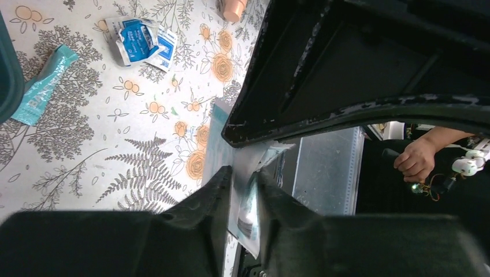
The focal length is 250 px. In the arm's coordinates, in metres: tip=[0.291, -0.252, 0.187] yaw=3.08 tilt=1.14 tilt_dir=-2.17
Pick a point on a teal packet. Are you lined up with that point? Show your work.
Teal packet: pixel (28, 113)
Where the gripper would land if lowered straight down: (231, 171)
Error right in the image ≈ -0.080 m
Error up in the image ≈ 0.041 m
Image right, in the arm's axes = (cos(yaw), sin(yaw)) = (cos(3.08), sin(3.08)) = (-0.998, 0.062)
Image up, in the arm's axes = (-sin(yaw), cos(yaw)) = (-0.062, -0.998)
Move = error right × image right + error up × image up = -0.080 × (-0.998, 0.062) + 0.041 × (-0.062, -0.998) = (0.077, -0.046) m
Target = tip + move = (0.291, -0.252) + (0.077, -0.046) = (0.368, -0.298) m
Distance to move = √(0.077² + (-0.046)²) = 0.090 m
Lined up (within 0.02 m)? 0.090 ≥ 0.02, so no
